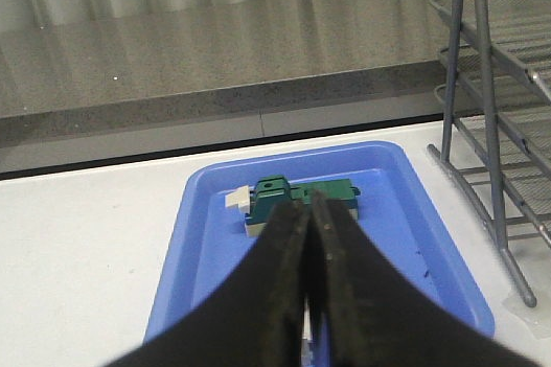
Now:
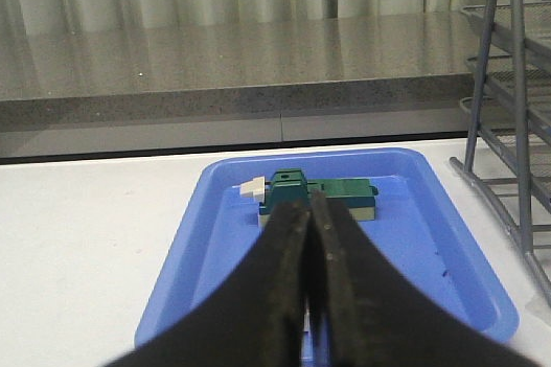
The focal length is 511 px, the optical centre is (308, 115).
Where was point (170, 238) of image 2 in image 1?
[161, 254]
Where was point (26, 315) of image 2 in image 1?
[29, 348]
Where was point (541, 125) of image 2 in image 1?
[508, 133]
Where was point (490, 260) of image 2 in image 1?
[469, 256]
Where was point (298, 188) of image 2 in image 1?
[282, 197]
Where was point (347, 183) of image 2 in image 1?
[329, 185]
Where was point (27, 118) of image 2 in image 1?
[6, 135]
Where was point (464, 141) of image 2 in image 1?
[441, 127]
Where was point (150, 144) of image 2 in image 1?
[132, 150]
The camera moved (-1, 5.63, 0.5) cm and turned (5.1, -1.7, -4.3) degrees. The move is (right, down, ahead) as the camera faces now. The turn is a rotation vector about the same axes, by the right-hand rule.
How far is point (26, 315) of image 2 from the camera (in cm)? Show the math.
In image 1: (29, 348)
Lens distortion: small
Corrected for the turn = (29, 348) rotated by (-5.1, 1.7, 4.3) degrees = (18, 379)
Disparity in y = 379 - 315 = 64 px
Pixels from centre = 379 - 115 = 264 px
Depth = (focal length · move down - pixels from centre · move ahead) / disparity = (511 · 5.63 - 264 · 0.5) / 64 = (2876.93 - 132) / 64 = 2744.93 / 64 = 42.9 cm
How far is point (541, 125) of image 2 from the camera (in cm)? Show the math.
In image 1: (508, 133)
Lens distortion: small
Corrected for the turn = (508, 133) rotated by (-5.1, 1.7, 4.3) degrees = (524, 195)
Disparity in y = 195 - 125 = 70 px
Pixels from centre = 195 - 115 = 80 px
Depth = (focal length · move down - pixels from centre · move ahead) / disparity = (511 · 5.63 - 80 · 0.5) / 70 = (2876.93 - 40) / 70 = 2836.93 / 70 = 40.5 cm
